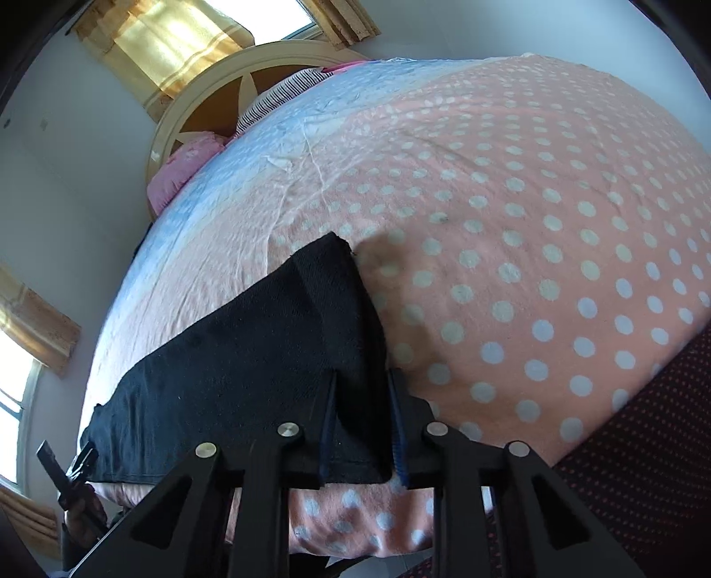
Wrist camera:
### Tell me the distance from the camera to the spot at pixel (219, 460). Report lengths in centimeters. Round it.
about 6 centimeters

### Does the spot at pixel (566, 445) appear closer to the camera than the spot at pixel (176, 405) in this picture? Reply YES or NO.
YES

### which of the spot at pixel (314, 290) and the spot at pixel (439, 383) does the camera see from farther away
the spot at pixel (314, 290)

### In three-dimensional space, how far apart are the spot at pixel (385, 429) and the spot at pixel (176, 405), in centimeters? Round it.
about 18 centimeters

